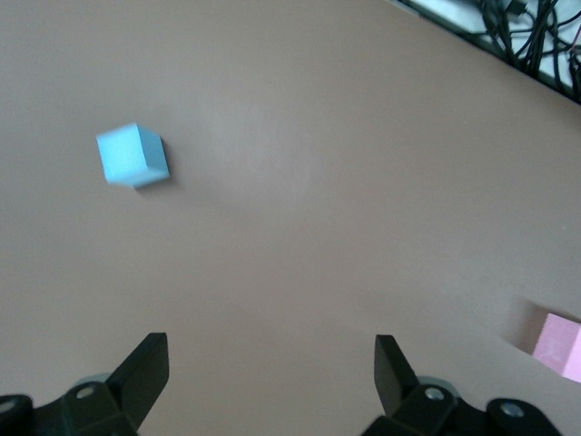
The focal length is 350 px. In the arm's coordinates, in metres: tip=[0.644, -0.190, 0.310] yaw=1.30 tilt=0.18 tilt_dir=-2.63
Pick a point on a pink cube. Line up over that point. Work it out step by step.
Pink cube: at (557, 349)
Going straight down, the gripper lands at: (316, 276)
Gap right in the image ≈ 0.279 m
Gap up in the image ≈ -0.081 m
Image right, in the arm's axes = (cos(yaw), sin(yaw)) = (cos(1.30), sin(1.30)) = (0.267, 0.964)
Image up, in the arm's axes = (-sin(yaw), cos(yaw)) = (-0.964, 0.267)
Move = gap right × image right + gap up × image up = 0.279 × (0.267, 0.964) + (-0.081) × (-0.964, 0.267) = (0.153, 0.247) m
New position = tip + move = (0.644, -0.190) + (0.153, 0.247) = (0.797, 0.057) m
Length of the move = √(0.153² + 0.247²) = 0.291 m
Lined up already (within 0.02 m)? 0.291 ≥ 0.02, so no
